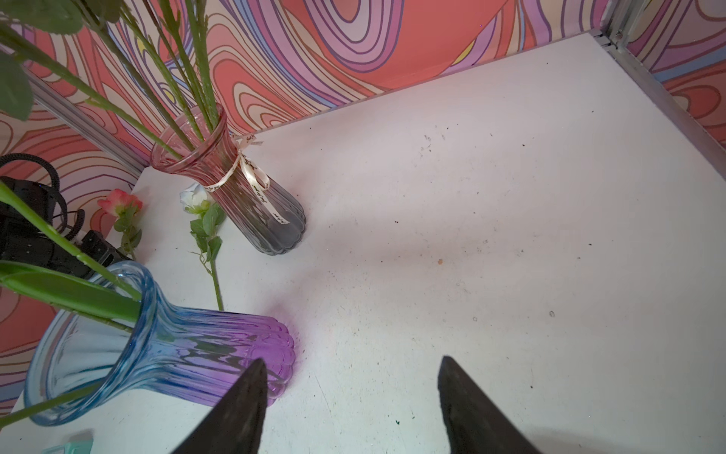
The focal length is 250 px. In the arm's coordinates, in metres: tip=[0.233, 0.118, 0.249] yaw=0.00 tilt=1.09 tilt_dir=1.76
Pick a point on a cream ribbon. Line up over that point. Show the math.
Cream ribbon: pixel (258, 178)
Going straight down, the gripper lands at: (417, 393)
Gap right in the picture ≈ -0.154 m
Gap up in the picture ≈ 0.224 m
Picture right, in the arm's axes = (cos(yaw), sin(yaw)) = (cos(0.00), sin(0.00)) = (1.000, 0.000)
Picture up, in the arm's axes = (-sin(yaw), cos(yaw)) = (0.000, 1.000)
Move = gap right × picture right + gap up × picture up = -0.154 × (1.000, 0.000) + 0.224 × (0.000, 1.000) = (-0.154, 0.224) m
New position = tip + move = (0.233, 0.118) + (-0.154, 0.224) = (0.079, 0.342) m
Distance to move = √((-0.154)² + 0.224²) = 0.272 m
Lined up already (within 0.02 m)? 0.272 ≥ 0.02, so no
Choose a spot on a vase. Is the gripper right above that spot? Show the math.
Vase: pixel (270, 223)
Going straight down, the gripper lands at: (417, 393)
Gap right in the picture ≈ -0.171 m
Gap up in the picture ≈ 0.201 m
Picture right, in the arm's axes = (cos(yaw), sin(yaw)) = (cos(0.00), sin(0.00)) = (1.000, 0.000)
Picture up, in the arm's axes = (-sin(yaw), cos(yaw)) = (0.000, 1.000)
Move = gap right × picture right + gap up × picture up = -0.171 × (1.000, 0.000) + 0.201 × (0.000, 1.000) = (-0.171, 0.201) m
New position = tip + move = (0.233, 0.118) + (-0.171, 0.201) = (0.062, 0.319) m
Distance to move = √((-0.171)² + 0.201²) = 0.264 m
Lined up (within 0.02 m)? 0.264 ≥ 0.02, so no
